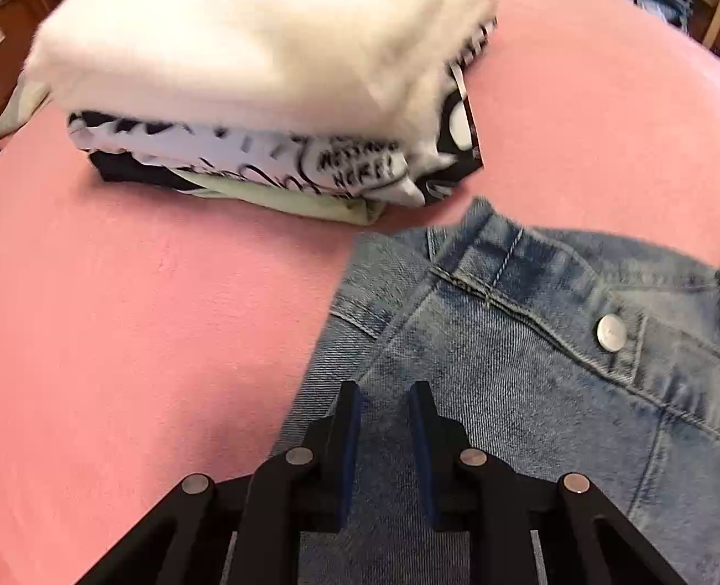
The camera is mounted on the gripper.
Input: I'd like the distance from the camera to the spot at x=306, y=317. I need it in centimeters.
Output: 14.6 centimeters.
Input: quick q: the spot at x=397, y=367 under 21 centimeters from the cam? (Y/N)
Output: Y.
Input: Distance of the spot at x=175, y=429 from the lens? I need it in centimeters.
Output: 13.1 centimeters.
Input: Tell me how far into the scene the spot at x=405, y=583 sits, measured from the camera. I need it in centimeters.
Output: 9.0 centimeters.
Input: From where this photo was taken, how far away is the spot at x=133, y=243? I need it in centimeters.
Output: 17.7 centimeters.
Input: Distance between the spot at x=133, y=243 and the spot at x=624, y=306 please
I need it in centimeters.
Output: 26.9 centimeters.
